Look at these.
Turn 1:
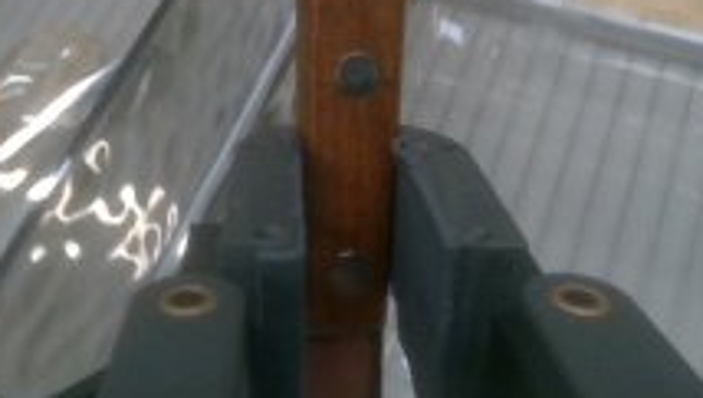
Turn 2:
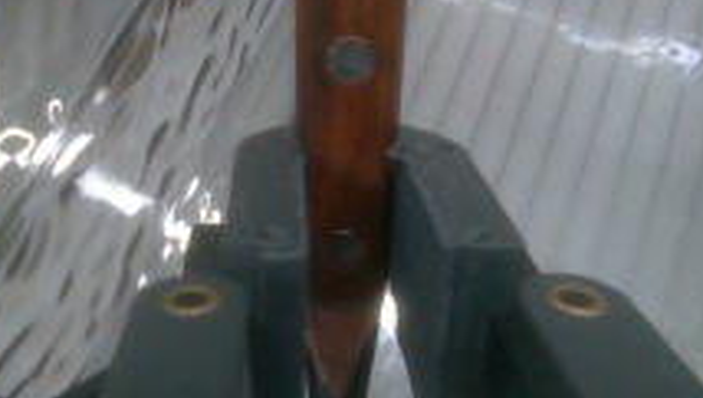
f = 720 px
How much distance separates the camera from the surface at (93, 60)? ~7.7 in
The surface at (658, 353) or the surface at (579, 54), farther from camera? the surface at (579, 54)
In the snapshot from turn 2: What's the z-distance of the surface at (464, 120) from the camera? ~8.3 in
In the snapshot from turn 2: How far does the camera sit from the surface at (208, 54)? ~6.8 in
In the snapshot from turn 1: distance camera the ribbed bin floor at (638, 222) ~9.0 in
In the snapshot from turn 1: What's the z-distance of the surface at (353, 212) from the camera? ~3.4 in
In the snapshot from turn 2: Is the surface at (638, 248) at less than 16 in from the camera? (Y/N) Y
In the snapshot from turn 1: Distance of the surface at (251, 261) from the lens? ~2.7 in
